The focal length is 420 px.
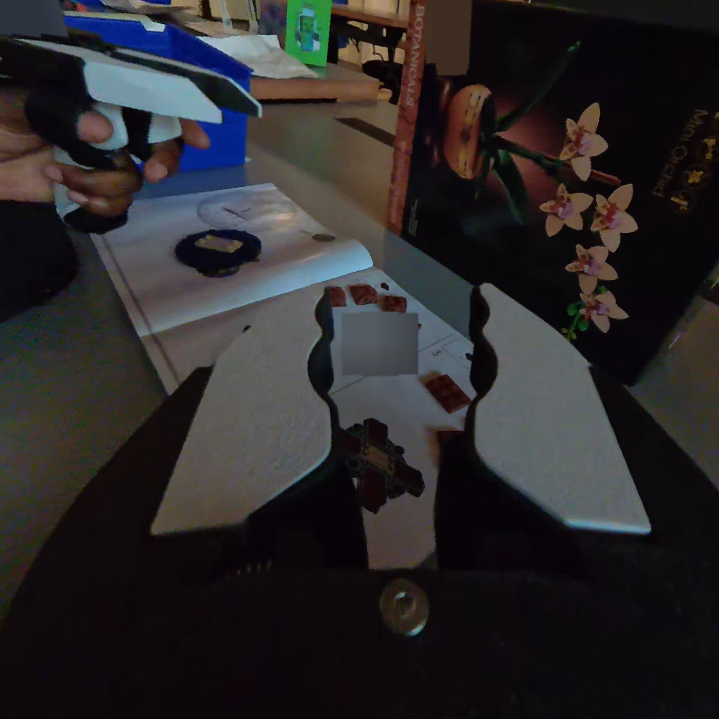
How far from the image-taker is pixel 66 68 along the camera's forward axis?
189 mm

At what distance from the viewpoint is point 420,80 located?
29.8 cm

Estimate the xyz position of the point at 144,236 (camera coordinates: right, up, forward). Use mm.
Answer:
(-172, 104, 355)

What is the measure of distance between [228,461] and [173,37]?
64.9 cm

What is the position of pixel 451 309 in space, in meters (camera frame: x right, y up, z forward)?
(0.073, 0.040, 0.310)

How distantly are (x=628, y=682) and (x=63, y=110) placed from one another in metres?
0.278

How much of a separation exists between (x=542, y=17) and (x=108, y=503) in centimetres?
29.6

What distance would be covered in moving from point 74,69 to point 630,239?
0.954ft

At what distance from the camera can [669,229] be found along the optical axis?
20.0 cm

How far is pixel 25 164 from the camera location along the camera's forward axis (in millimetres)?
256

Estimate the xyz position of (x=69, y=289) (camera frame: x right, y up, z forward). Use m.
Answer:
(-0.190, 0.050, 0.299)

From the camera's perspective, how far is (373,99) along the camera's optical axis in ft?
2.709

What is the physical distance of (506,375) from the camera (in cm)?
8.6

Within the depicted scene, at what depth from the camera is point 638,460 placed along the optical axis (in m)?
0.068

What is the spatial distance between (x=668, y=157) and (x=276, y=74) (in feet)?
2.336

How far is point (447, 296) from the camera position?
32.2cm

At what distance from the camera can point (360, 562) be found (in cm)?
17.9
